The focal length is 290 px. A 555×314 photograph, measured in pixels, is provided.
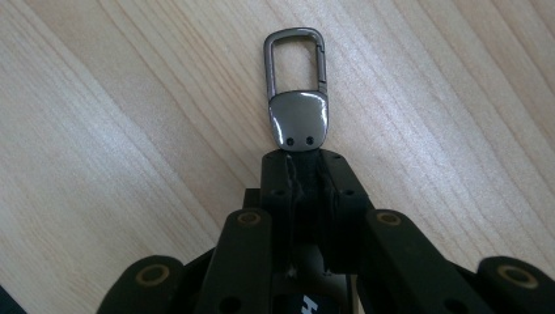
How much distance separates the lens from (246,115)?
4.26 inches

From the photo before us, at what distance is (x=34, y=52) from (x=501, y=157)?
7.17 inches

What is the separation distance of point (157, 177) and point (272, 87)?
0.057 meters

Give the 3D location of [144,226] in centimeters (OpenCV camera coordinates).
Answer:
(-5.3, 2.8, 11.4)

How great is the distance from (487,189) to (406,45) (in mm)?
64

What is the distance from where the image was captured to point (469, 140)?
0.108 m

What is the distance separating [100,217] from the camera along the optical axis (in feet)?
0.373

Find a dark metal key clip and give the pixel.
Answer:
(297, 84)

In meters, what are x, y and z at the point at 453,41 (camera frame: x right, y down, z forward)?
(0.065, -0.042, 0.104)

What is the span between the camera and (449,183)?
0.363 ft

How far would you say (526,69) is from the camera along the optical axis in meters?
0.104

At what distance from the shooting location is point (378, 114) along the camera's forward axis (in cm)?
10.7

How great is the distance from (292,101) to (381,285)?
0.053 metres

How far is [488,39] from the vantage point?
10.3 centimetres

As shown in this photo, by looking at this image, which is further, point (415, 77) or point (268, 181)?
point (415, 77)

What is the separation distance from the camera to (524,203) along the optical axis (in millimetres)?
111

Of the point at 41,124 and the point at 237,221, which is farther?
the point at 41,124

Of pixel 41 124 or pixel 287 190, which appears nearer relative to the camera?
pixel 287 190
